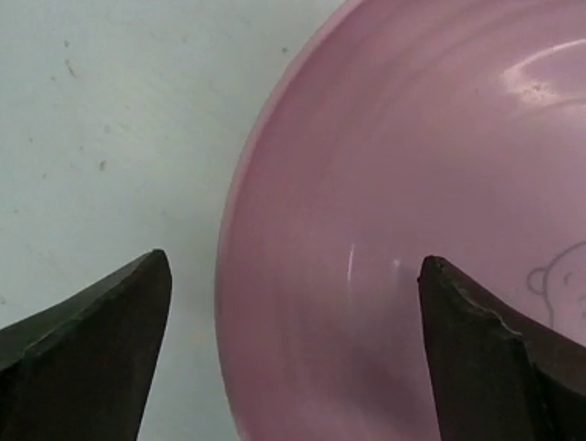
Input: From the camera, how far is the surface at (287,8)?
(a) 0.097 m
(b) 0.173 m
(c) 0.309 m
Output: (b) 0.173 m
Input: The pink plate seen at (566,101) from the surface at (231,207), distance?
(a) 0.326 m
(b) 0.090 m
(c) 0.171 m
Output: (b) 0.090 m
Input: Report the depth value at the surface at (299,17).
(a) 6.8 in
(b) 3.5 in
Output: (a) 6.8 in
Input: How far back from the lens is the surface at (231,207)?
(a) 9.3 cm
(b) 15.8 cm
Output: (b) 15.8 cm
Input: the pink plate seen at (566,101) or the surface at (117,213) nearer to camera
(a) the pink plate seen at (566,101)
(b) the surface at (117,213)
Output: (a) the pink plate seen at (566,101)
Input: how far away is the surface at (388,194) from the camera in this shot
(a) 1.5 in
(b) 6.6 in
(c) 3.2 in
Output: (b) 6.6 in
